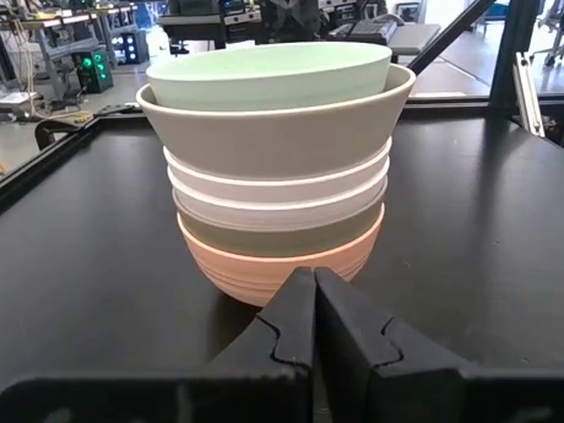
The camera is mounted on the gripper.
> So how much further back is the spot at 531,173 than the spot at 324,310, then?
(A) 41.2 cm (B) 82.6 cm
(A) 41.2 cm
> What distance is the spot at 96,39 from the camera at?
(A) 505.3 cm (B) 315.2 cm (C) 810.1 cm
(A) 505.3 cm
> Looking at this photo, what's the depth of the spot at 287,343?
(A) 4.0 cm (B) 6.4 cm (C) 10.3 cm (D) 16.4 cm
(B) 6.4 cm
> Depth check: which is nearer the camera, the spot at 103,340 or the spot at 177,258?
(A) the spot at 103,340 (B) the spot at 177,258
(A) the spot at 103,340
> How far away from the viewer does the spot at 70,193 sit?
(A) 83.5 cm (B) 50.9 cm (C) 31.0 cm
(B) 50.9 cm
